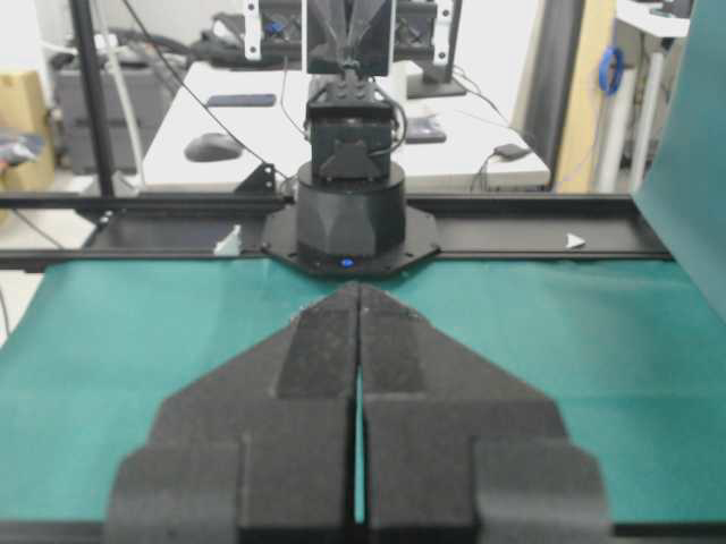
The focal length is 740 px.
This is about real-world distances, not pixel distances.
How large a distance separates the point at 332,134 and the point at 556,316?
0.29 meters

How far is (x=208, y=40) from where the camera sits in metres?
1.75

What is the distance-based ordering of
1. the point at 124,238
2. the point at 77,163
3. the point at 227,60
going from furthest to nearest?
the point at 77,163, the point at 227,60, the point at 124,238

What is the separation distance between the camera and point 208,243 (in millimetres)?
866

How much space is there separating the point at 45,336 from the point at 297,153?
572 mm

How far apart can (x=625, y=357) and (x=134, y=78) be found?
2.86 m

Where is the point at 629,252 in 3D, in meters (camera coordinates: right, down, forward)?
(0.311, -0.035, 0.848)

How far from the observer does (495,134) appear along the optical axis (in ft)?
4.27

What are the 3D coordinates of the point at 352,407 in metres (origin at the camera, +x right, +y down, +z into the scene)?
(-0.001, 0.017, 0.103)

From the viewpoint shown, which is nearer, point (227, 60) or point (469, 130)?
point (469, 130)

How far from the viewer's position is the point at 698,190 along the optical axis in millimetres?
768

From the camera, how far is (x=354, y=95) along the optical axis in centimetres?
74.4

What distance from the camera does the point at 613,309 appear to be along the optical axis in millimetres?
740

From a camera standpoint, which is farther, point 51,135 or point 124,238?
point 51,135

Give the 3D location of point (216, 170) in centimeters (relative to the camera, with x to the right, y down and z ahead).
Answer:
(-21.3, -16.9, 110.6)

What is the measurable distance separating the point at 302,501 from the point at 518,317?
2.189ft

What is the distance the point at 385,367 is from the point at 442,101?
4.695 feet

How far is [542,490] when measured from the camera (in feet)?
0.26

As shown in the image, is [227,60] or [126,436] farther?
[227,60]

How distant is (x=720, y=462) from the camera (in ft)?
1.79

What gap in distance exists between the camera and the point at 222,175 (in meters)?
1.09

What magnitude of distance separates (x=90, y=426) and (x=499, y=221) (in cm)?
55.8

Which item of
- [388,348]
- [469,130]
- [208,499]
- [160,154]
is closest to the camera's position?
[208,499]
